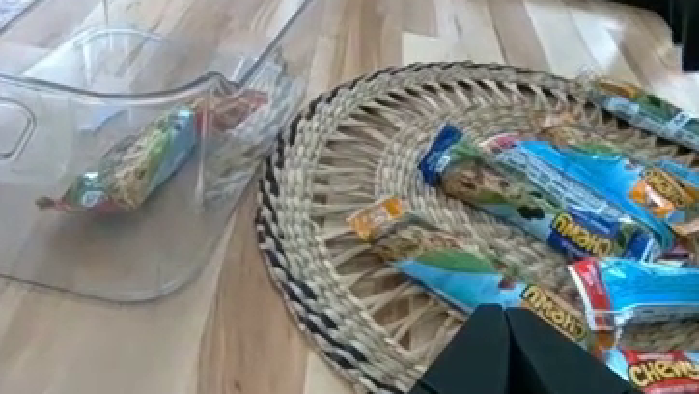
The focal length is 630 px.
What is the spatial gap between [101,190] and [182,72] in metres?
0.207

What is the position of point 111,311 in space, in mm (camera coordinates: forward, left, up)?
(275, 96, -48)

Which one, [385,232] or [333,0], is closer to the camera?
[385,232]

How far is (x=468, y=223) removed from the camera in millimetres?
306

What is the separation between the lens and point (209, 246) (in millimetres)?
310

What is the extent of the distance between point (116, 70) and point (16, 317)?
0.221 m

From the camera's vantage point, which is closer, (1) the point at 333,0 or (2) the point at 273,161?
(2) the point at 273,161

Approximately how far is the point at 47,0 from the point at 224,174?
25.9cm

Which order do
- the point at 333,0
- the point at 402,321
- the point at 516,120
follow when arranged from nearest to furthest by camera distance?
the point at 402,321, the point at 516,120, the point at 333,0

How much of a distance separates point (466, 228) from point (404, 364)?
0.276ft

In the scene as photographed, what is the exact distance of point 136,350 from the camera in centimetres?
26.1

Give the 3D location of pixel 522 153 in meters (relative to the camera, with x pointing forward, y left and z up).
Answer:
(0.325, -0.092, 0.023)

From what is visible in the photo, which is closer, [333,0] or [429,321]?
[429,321]

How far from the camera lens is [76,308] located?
27.5 centimetres

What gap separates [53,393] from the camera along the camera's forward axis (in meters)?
0.243

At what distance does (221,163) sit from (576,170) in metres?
0.190

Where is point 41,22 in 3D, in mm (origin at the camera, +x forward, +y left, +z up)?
(480, 208, 120)

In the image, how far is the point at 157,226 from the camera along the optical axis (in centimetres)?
31.0

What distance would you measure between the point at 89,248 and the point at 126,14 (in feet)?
0.900

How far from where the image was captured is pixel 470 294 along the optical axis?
10.21 inches

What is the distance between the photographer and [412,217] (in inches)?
11.58

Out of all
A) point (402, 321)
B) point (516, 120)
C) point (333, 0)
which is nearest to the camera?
point (402, 321)

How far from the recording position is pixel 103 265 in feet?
0.947
